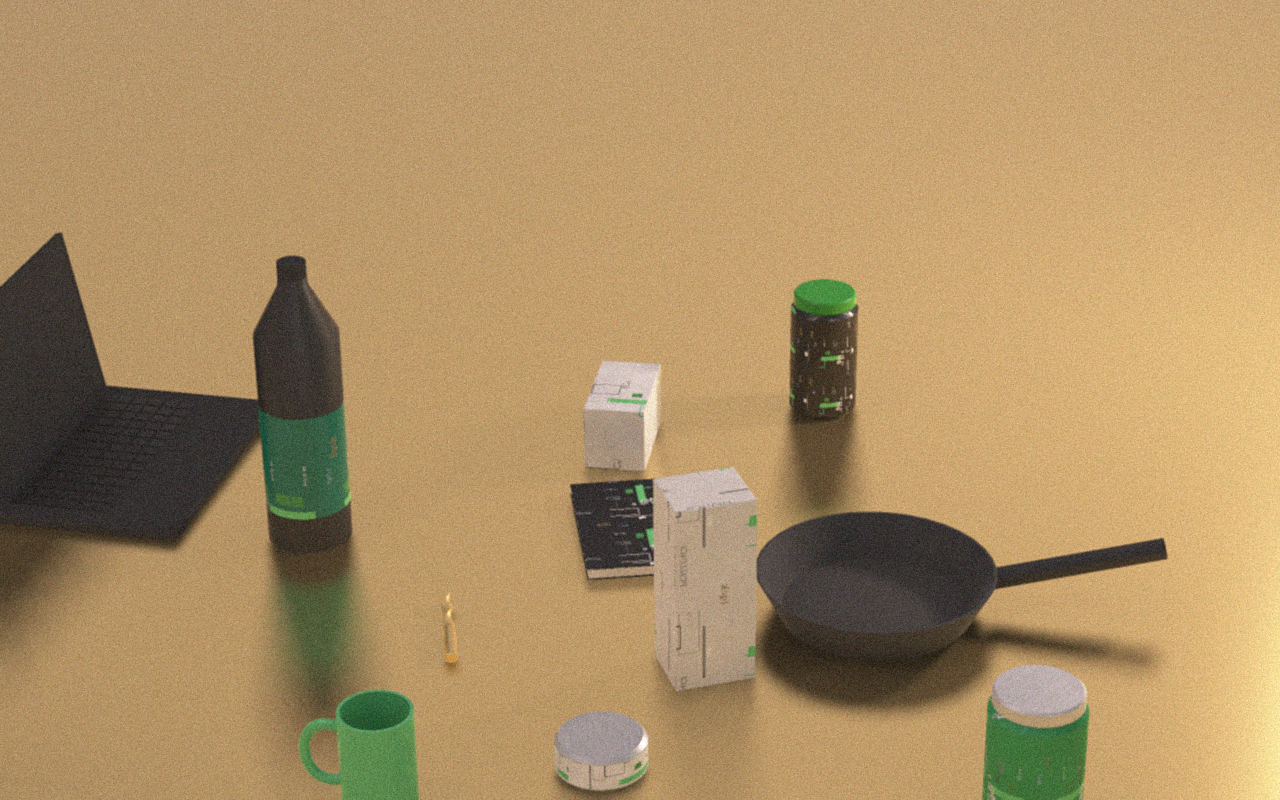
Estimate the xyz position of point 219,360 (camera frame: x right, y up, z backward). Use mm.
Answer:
(-501, 47, -3246)

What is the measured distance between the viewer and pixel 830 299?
3.036 metres

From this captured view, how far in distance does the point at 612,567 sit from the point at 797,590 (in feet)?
0.623

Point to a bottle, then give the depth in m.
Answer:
[302, 416], 2.760 m

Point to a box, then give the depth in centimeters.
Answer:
[622, 416], 295.7 centimeters

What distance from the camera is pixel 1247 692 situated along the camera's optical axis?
257.6 cm

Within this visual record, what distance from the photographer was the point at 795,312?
3.051 meters

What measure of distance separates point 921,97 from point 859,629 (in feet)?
4.983

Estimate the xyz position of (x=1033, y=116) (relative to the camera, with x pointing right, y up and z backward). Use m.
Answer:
(0.570, 0.411, -3.949)

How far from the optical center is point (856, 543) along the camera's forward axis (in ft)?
9.188

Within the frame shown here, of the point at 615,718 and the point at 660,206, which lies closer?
the point at 615,718

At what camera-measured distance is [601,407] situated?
2963mm

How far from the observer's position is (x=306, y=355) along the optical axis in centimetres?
273.2

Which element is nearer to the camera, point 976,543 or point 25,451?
point 976,543

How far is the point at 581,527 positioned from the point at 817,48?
1569mm

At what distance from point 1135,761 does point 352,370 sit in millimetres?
1143

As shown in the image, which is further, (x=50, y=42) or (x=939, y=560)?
(x=50, y=42)

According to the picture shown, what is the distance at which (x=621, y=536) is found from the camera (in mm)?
2830

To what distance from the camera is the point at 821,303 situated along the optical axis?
302.7cm
